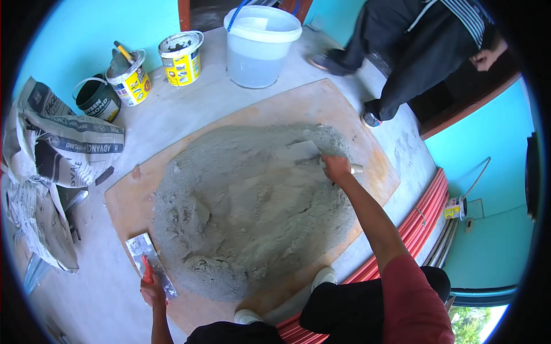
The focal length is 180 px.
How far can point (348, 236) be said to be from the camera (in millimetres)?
613

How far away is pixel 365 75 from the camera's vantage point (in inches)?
35.35

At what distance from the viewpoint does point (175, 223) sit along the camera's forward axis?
17.50 inches

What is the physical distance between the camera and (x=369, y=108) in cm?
76.4

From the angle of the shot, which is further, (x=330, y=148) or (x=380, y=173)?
(x=380, y=173)

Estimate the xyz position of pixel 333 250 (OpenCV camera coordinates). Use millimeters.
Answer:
(238, 285, 587)

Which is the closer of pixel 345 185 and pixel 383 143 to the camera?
pixel 345 185

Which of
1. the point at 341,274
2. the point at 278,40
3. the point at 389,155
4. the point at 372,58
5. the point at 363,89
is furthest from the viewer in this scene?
the point at 372,58

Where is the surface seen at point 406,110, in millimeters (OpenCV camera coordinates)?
(1005, -473, 945)

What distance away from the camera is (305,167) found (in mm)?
640

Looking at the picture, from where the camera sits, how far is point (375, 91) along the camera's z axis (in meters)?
0.865

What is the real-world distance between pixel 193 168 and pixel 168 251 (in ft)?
0.913

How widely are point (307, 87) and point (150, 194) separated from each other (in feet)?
2.667

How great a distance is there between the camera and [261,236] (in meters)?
0.527

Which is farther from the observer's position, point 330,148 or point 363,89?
point 363,89

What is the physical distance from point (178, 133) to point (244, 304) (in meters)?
0.661

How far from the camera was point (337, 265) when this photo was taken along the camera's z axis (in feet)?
1.902

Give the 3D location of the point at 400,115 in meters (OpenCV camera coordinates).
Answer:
(0.902, -0.412, 0.913)

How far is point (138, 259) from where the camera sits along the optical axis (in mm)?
420

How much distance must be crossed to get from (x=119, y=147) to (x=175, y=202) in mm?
353

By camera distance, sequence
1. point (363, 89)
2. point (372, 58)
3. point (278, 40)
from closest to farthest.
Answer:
1. point (278, 40)
2. point (363, 89)
3. point (372, 58)

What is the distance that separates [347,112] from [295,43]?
1.745 ft

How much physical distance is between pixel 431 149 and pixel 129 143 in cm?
184.2
